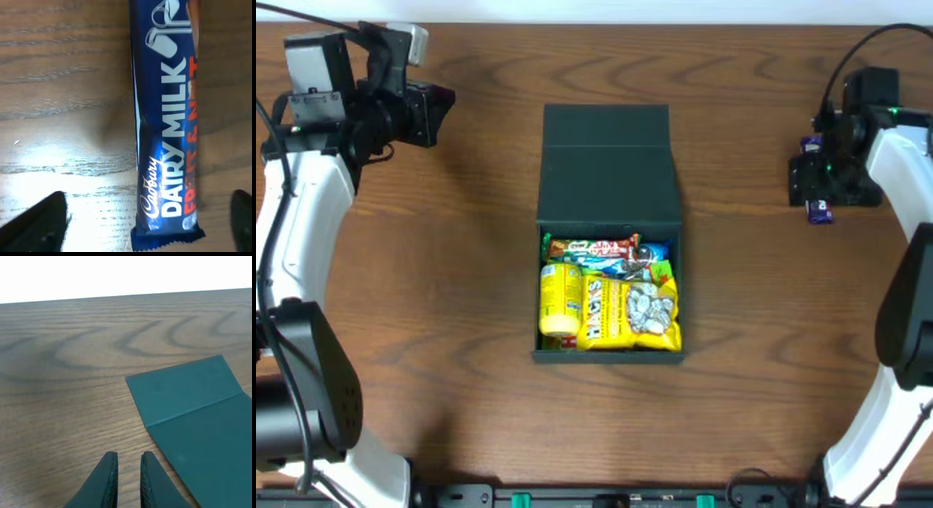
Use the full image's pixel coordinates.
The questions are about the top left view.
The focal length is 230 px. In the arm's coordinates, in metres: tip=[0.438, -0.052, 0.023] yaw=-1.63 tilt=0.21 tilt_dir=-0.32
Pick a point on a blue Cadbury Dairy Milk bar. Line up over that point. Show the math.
Blue Cadbury Dairy Milk bar: pixel (164, 126)
Spot straight below the gripper: (144, 194)
Error right in the picture: about 0.008 m
Error up in the picture: about 0.035 m
Picture right, in the arm's axes = (cos(yaw), sin(yaw)) = (cos(-1.63), sin(-1.63)) = (-0.059, -0.998)
Picture up, in the arm's axes = (-sin(yaw), cos(yaw)) = (0.998, -0.059)
Move = error right * picture right + error up * picture up = 0.008 * (-0.059, -0.998) + 0.035 * (0.998, -0.059) = (0.034, -0.010) m
Target = tip + move = (0.438, -0.052) + (0.034, -0.010) = (0.472, -0.062) m
Length of the move = sqrt(0.034^2 + (-0.010)^2) = 0.035 m
Already lined up (within 0.02 m)? 0.035 >= 0.02, so no
